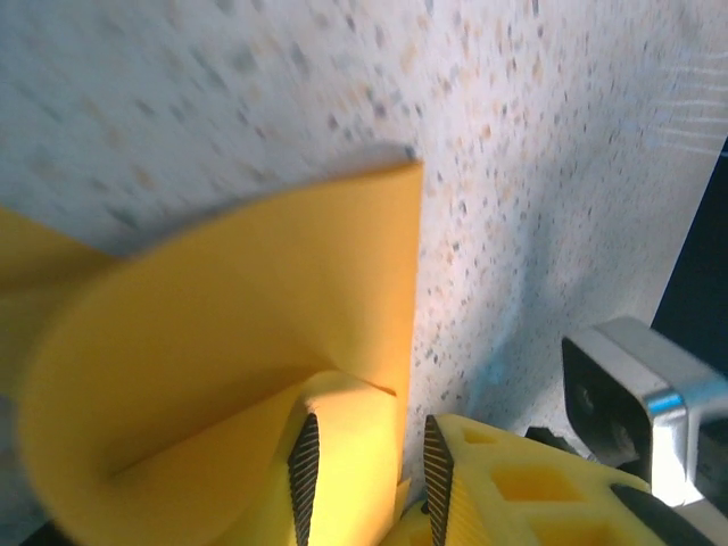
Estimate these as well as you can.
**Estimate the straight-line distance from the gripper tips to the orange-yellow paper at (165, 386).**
4.6 cm

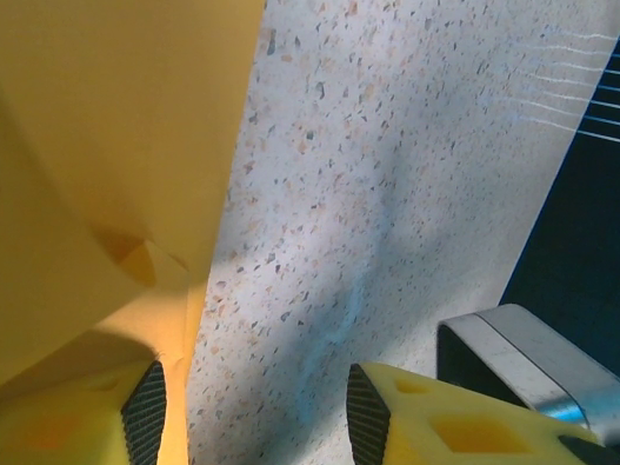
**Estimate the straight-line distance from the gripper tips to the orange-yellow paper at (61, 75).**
6.8 cm

